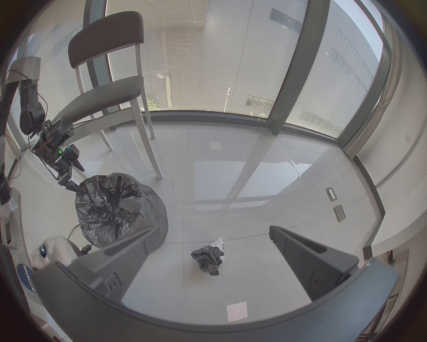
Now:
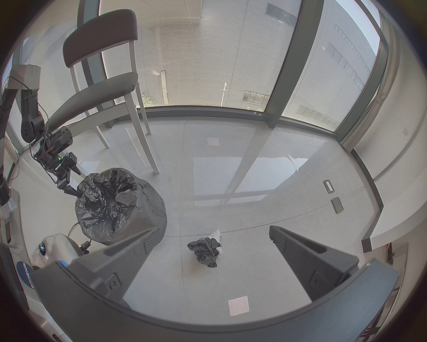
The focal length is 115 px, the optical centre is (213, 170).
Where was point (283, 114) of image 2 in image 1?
[287, 120]
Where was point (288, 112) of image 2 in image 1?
[291, 118]
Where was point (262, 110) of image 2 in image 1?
[266, 116]
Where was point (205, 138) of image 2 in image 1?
[208, 143]
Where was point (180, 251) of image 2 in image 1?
[182, 257]
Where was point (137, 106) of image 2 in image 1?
[142, 109]
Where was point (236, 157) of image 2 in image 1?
[239, 162]
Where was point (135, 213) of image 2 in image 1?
[139, 221]
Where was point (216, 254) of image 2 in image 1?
[219, 263]
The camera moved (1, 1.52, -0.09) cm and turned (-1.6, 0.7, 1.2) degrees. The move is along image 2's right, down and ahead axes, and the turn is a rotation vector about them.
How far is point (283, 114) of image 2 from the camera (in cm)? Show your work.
Same point in image 1: (287, 120)
Lens distortion: too large to triangulate
Depth by eye ~ 104.2 cm
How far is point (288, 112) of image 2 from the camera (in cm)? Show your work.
Same point in image 1: (291, 118)
Lens distortion: too large to triangulate
Depth by eye ~ 102.6 cm
